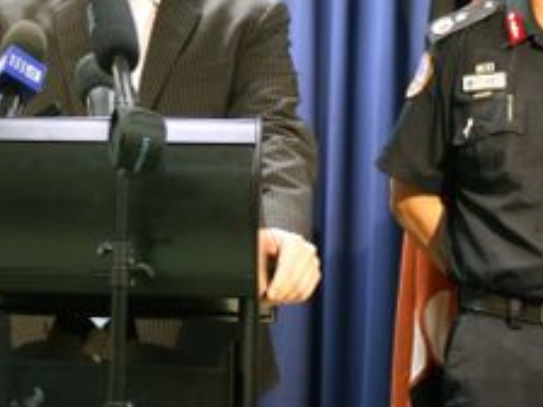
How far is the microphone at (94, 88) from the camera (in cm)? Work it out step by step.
Edge pixels: (87, 54), (98, 116)
Actual size parallel to the image plane ≈ 8.0 cm
Apparent size = √((98 − 87)² + (116 − 54)²) = 63 px
Focal length ≈ 1390 px
Distance from the camera = focal length × actual size / apparent size = 1390 × 8.0 / 63 = 176.5 cm
